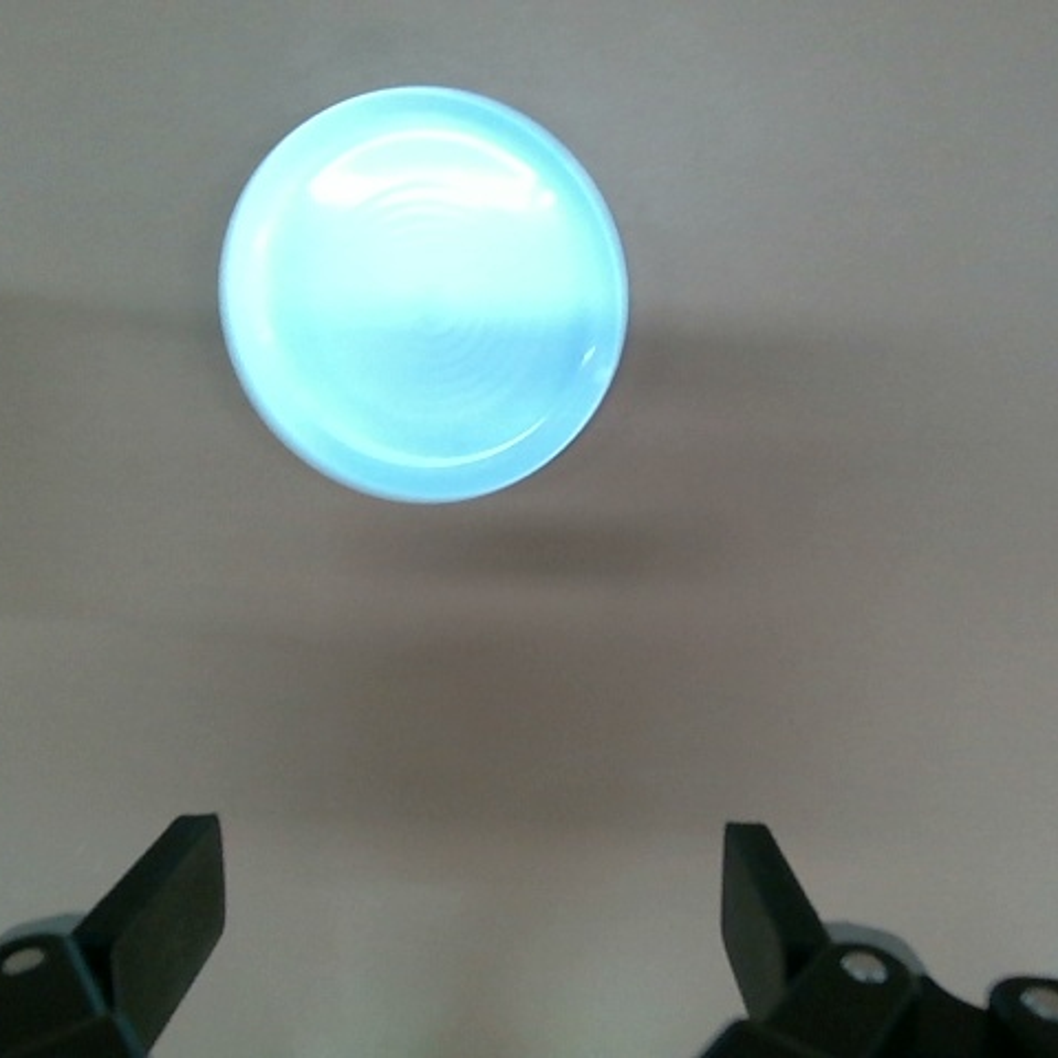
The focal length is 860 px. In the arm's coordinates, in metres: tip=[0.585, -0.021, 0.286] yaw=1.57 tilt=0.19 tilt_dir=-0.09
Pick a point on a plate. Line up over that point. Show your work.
Plate: pixel (424, 294)
Spot straight below the gripper: (517, 481)
Error right in the image ≈ -0.043 m
Error up in the image ≈ 0.092 m
Image right, in the arm's axes = (cos(yaw), sin(yaw)) = (cos(1.57), sin(1.57)) = (0.001, 1.000)
Image up, in the arm's axes = (-sin(yaw), cos(yaw)) = (-1.000, 0.001)
Move = error right × image right + error up × image up = -0.043 × (0.001, 1.000) + 0.092 × (-1.000, 0.001) = (-0.092, -0.043) m
Goal = tip + move = (0.585, -0.021) + (-0.092, -0.043) = (0.493, -0.064) m
Length of the move = √((-0.092)² + (-0.043)²) = 0.102 m
Lined up before the move (within 0.02 m)? 0.102 ≥ 0.02, so no
